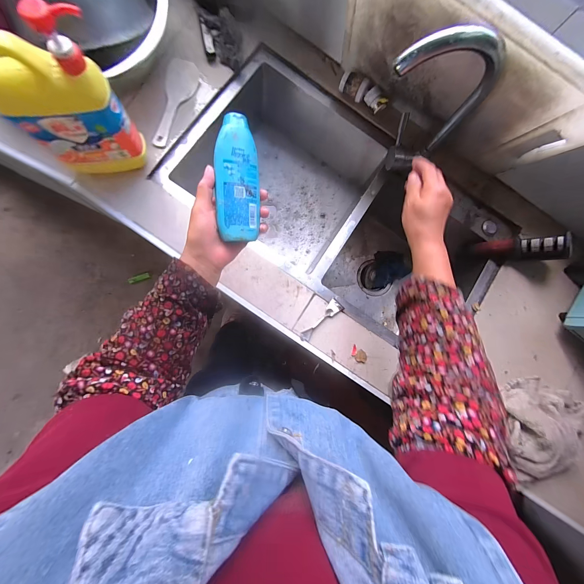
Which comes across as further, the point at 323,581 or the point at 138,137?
the point at 138,137

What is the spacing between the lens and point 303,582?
0.472ft

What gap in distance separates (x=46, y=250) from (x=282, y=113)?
1.341 metres

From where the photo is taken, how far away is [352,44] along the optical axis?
48.7cm

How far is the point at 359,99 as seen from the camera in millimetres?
562

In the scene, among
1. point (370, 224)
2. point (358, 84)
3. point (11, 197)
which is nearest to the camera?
point (358, 84)

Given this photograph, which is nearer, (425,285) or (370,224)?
(425,285)

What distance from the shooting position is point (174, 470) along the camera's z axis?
0.649 feet

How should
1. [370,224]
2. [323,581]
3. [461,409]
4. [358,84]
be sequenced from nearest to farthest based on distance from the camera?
[323,581], [461,409], [358,84], [370,224]

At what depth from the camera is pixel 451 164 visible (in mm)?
573

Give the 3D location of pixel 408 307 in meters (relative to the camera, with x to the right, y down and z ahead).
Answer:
(0.172, 0.023, 0.376)

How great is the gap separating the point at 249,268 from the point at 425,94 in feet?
1.590

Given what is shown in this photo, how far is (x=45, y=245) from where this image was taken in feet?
4.084

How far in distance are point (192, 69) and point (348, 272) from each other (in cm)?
59.9

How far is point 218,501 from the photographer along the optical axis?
0.493ft

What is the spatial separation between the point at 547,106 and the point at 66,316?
181.2cm

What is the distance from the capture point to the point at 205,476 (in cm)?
18.5

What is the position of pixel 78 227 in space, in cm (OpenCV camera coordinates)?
(-105.5, -32.0, 125.9)

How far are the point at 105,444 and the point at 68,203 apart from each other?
149.7 centimetres

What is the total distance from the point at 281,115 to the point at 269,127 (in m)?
0.043

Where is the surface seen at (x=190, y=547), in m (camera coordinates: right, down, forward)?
(-0.053, 0.133, 0.133)

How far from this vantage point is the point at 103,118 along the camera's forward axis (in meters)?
0.387
